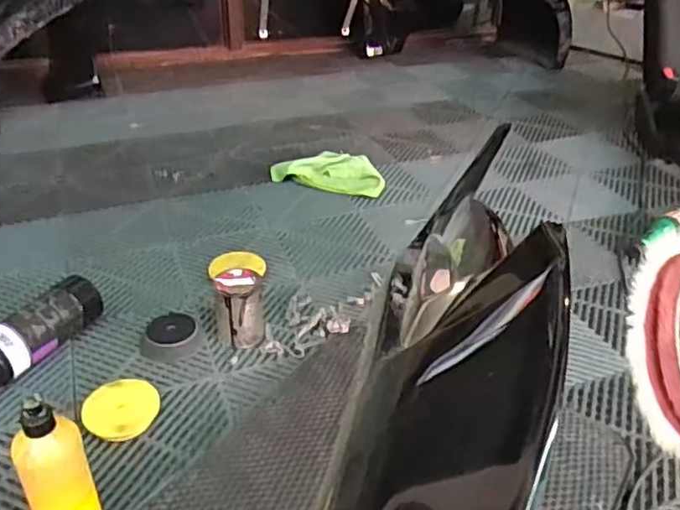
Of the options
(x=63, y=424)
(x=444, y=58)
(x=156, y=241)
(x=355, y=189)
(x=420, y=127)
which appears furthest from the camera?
(x=444, y=58)

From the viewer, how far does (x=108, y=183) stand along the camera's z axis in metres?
1.450

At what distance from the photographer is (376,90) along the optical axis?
1932 millimetres

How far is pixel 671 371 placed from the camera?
0.286 m

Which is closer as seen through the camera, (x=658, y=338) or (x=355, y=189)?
(x=658, y=338)

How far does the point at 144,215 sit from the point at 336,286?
0.470m

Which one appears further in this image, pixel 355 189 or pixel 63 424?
pixel 355 189

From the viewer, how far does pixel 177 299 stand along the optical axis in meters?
1.082

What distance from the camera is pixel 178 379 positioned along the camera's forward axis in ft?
2.980

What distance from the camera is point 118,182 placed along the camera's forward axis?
1456 millimetres

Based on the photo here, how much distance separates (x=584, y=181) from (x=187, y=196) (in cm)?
90.9

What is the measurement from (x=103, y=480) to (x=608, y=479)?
0.602m

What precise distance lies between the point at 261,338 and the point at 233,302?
0.288 feet

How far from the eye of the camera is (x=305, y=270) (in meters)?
1.164

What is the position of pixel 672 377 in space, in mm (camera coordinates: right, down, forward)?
(148, 55, 285)

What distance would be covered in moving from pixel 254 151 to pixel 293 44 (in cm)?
89.0

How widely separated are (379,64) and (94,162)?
1.114 metres

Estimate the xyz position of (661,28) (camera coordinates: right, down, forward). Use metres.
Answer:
(0.749, -0.528, 1.495)

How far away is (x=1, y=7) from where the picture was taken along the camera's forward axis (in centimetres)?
173.6

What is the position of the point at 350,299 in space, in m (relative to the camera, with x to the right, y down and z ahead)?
(0.017, 0.075, 1.079)

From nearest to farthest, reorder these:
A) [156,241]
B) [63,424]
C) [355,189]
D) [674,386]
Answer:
[674,386] → [63,424] → [156,241] → [355,189]

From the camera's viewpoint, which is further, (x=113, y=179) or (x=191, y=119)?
(x=191, y=119)

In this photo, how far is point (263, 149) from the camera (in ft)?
5.225
